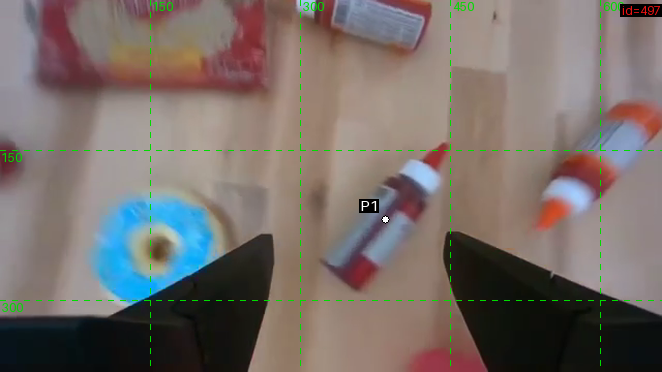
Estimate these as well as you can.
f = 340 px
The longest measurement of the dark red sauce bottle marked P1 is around 12.1 centimetres.
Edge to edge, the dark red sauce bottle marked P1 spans 3.4 centimetres.
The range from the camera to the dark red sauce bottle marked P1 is 21.7 centimetres.
